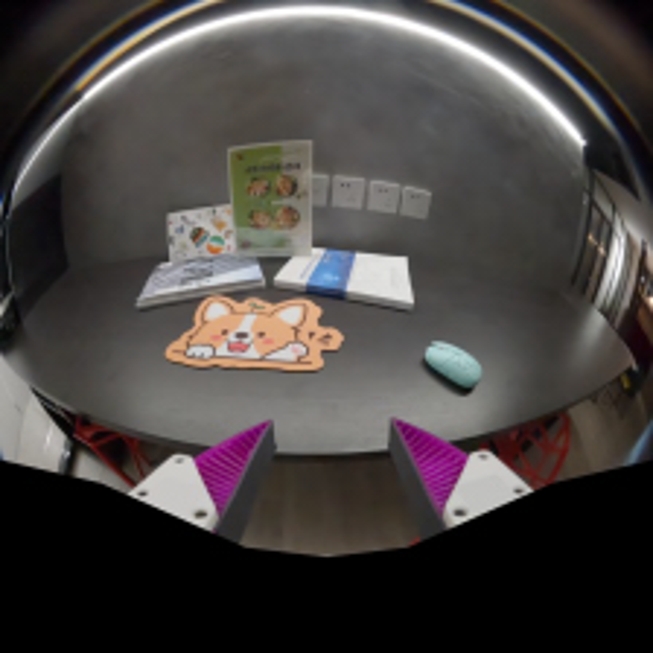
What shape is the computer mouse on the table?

The computer mouse is a rounded oval.

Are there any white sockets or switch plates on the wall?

Yes, there is a row of white plates on the wall.

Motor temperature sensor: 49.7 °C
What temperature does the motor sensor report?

The motor sensor reports 49.7 °C.

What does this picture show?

A wide-angle view from a gripper shows a dark table against a grey wall, with books, a green leaflet, a cartoon dog mat and a computer mouse on it.

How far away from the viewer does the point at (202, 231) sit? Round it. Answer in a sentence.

The camera is separated from the point at (202, 231) by 0.63 meters.

